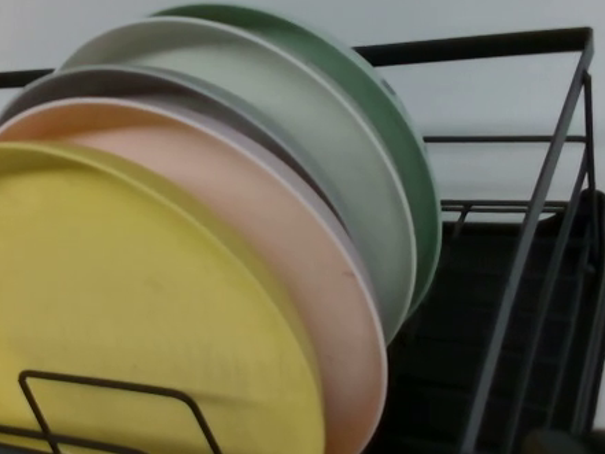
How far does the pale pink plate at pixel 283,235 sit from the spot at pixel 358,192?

5.1 cm

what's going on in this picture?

several plates in different colours are standing on edge in a black wire rack against a pale wall.

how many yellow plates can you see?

just one

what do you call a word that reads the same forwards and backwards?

a palindrome

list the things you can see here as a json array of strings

["yellow plate", "pink plate", "grey plate", "pale green plate", "dark green plate", "black wire rack", "pale wall"]

